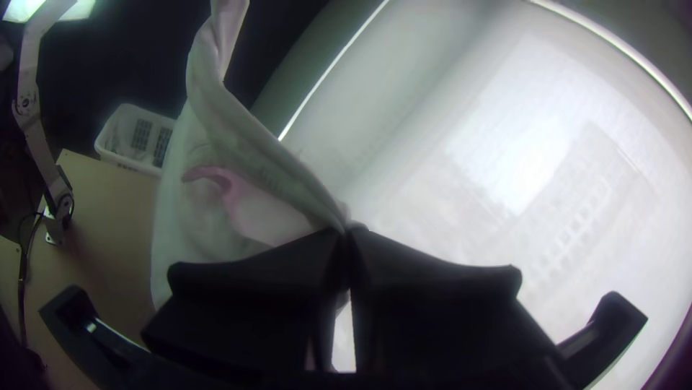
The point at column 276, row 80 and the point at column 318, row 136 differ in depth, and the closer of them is the point at column 318, row 136.
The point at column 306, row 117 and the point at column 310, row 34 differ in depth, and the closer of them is the point at column 306, row 117.
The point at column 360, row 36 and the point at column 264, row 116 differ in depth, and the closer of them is the point at column 360, row 36.
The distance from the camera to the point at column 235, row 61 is 4.4 feet.
